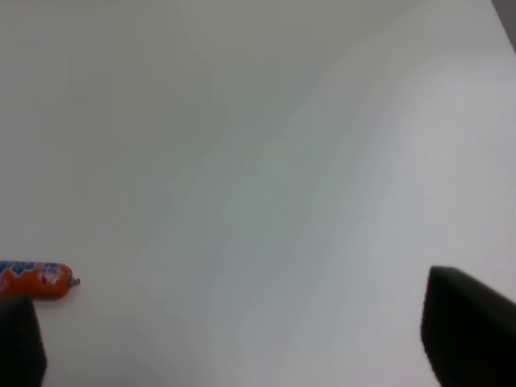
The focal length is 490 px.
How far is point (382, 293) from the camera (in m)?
0.393
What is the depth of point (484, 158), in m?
0.474
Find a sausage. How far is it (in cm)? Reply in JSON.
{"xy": [36, 280], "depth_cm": 37.0}
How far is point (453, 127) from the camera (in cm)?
49.6
